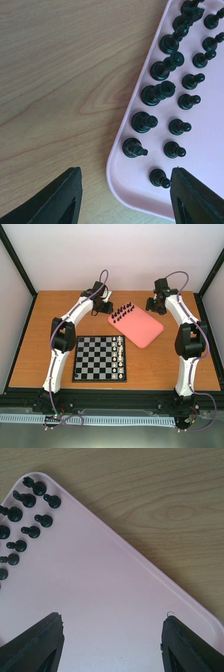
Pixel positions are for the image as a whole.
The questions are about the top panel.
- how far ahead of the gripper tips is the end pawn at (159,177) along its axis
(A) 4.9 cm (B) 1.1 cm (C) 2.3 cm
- A
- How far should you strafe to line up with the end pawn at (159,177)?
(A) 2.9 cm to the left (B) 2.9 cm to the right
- B
